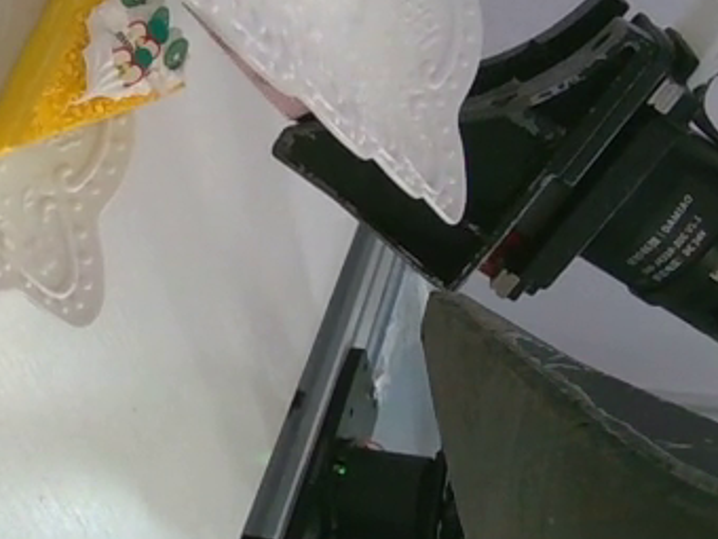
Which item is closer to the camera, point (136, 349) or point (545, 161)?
point (545, 161)

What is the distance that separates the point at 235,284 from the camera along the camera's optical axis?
462 mm

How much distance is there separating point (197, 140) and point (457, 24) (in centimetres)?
18.3

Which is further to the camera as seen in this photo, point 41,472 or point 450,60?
point 41,472

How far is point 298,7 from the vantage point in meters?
0.156

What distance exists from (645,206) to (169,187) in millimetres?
189

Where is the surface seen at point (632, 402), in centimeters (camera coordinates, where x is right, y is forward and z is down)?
(2.8, 10.4, 1.4)

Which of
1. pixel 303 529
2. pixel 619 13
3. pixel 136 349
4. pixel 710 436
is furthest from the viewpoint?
pixel 303 529

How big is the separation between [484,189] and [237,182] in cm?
18.1

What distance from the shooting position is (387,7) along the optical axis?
209 mm

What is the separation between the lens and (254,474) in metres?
0.500

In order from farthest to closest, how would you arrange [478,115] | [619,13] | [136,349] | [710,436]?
[136,349] → [619,13] → [478,115] → [710,436]

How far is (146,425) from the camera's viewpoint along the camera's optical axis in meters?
0.380

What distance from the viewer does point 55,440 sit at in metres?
0.317

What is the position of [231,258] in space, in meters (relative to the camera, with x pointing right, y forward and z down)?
(-0.065, 0.453, -0.005)

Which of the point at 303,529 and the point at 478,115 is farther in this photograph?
the point at 303,529

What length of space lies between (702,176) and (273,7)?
0.676ft

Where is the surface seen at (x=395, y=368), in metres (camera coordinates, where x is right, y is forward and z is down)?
(0.025, 0.726, 0.076)

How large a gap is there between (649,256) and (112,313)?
7.61 inches

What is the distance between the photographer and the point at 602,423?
9.6 centimetres

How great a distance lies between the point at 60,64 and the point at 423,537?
1.263 ft

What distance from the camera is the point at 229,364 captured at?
1.509 ft

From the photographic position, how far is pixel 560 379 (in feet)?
0.356
